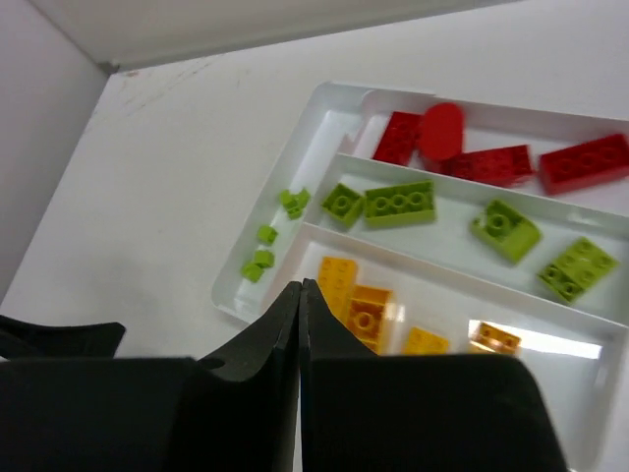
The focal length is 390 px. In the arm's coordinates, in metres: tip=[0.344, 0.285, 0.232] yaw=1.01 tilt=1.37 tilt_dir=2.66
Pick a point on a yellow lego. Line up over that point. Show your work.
Yellow lego: at (423, 343)
Where the gripper would land: (399, 369)
Error right in the image ≈ 0.024 m
Error up in the image ≈ 0.015 m
Image right, in the arm's axes = (cos(yaw), sin(yaw)) = (cos(1.01), sin(1.01)) = (0.532, 0.847)
Image up, in the arm's axes = (-sin(yaw), cos(yaw)) = (-0.847, 0.532)
Move = error right * image right + error up * image up = 0.024 * (0.532, 0.847) + 0.015 * (-0.847, 0.532) = (0.000, 0.028) m
Goal = tip + move = (0.344, 0.285) + (0.000, 0.028) = (0.344, 0.313) m
Distance to move = sqrt(0.000^2 + 0.028^2) = 0.028 m
Lined up to begin with (within 0.02 m)? 0.028 >= 0.02, so no
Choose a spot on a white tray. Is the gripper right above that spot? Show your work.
White tray: at (453, 284)
Where the gripper would land: (399, 369)
Error right in the image ≈ 0.054 m
Error up in the image ≈ 0.065 m
Image right, in the arm's axes = (cos(yaw), sin(yaw)) = (cos(1.01), sin(1.01)) = (0.532, 0.847)
Image up, in the arm's axes = (-sin(yaw), cos(yaw)) = (-0.847, 0.532)
Move = error right * image right + error up * image up = 0.054 * (0.532, 0.847) + 0.065 * (-0.847, 0.532) = (-0.026, 0.080) m
Goal = tip + move = (0.344, 0.285) + (-0.026, 0.080) = (0.318, 0.365) m
Distance to move = sqrt((-0.026)^2 + 0.080^2) = 0.084 m
Lined up (within 0.02 m)? 0.084 >= 0.02, so no
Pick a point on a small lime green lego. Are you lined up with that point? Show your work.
Small lime green lego: at (498, 226)
Where the gripper would land: (399, 369)
Error right in the image ≈ 0.098 m
Error up in the image ≈ 0.104 m
Image right, in the arm's axes = (cos(yaw), sin(yaw)) = (cos(1.01), sin(1.01)) = (0.532, 0.847)
Image up, in the arm's axes = (-sin(yaw), cos(yaw)) = (-0.847, 0.532)
Move = error right * image right + error up * image up = 0.098 * (0.532, 0.847) + 0.104 * (-0.847, 0.532) = (-0.036, 0.138) m
Goal = tip + move = (0.344, 0.285) + (-0.036, 0.138) = (0.308, 0.423) m
Distance to move = sqrt((-0.036)^2 + 0.138^2) = 0.143 m
Lined up (within 0.02 m)? 0.143 >= 0.02, so no
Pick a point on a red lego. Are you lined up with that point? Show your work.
Red lego: at (600, 161)
Where the gripper would land: (399, 369)
Error right in the image ≈ 0.180 m
Error up in the image ≈ 0.142 m
Image right, in the arm's axes = (cos(yaw), sin(yaw)) = (cos(1.01), sin(1.01)) = (0.532, 0.847)
Image up, in the arm's axes = (-sin(yaw), cos(yaw)) = (-0.847, 0.532)
Move = error right * image right + error up * image up = 0.180 * (0.532, 0.847) + 0.142 * (-0.847, 0.532) = (-0.025, 0.228) m
Goal = tip + move = (0.344, 0.285) + (-0.025, 0.228) = (0.319, 0.513) m
Distance to move = sqrt((-0.025)^2 + 0.228^2) = 0.229 m
Lined up (within 0.02 m)? 0.229 >= 0.02, so no
